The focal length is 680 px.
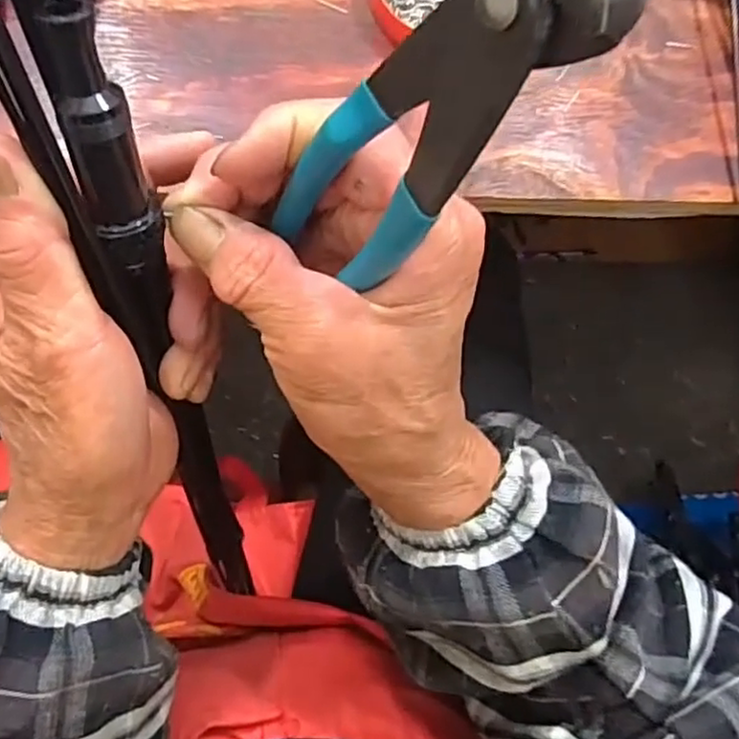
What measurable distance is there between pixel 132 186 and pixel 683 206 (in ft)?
0.940

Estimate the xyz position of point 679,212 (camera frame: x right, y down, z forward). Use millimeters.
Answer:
(155, -81, 357)

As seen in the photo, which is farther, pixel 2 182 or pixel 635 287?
pixel 635 287

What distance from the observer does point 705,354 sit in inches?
46.01

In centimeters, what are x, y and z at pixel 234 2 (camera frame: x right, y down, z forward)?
(-7.1, -19.3, 33.9)

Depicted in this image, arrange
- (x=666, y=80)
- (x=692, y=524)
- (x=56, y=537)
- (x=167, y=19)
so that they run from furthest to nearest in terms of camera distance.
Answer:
1. (x=692, y=524)
2. (x=666, y=80)
3. (x=167, y=19)
4. (x=56, y=537)

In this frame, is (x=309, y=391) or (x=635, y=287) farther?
(x=635, y=287)

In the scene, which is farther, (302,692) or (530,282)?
(530,282)

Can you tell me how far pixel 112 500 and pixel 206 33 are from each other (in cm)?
24.9

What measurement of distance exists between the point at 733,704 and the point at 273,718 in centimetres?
18.8

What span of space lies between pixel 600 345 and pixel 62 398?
3.632 feet

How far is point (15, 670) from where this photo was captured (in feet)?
0.657

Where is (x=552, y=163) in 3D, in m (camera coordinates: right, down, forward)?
(0.091, -0.106, 0.348)

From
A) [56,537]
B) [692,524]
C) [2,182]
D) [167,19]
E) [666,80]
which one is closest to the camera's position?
[2,182]

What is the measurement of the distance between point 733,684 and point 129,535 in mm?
226

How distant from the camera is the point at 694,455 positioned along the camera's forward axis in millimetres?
1160

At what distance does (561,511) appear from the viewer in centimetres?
23.9

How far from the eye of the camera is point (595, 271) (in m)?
1.195

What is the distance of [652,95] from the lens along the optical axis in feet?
1.197

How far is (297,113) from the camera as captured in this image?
6.98 inches

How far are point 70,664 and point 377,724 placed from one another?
0.581 ft

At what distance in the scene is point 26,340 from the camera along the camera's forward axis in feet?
0.592

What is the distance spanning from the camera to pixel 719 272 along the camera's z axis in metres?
1.155
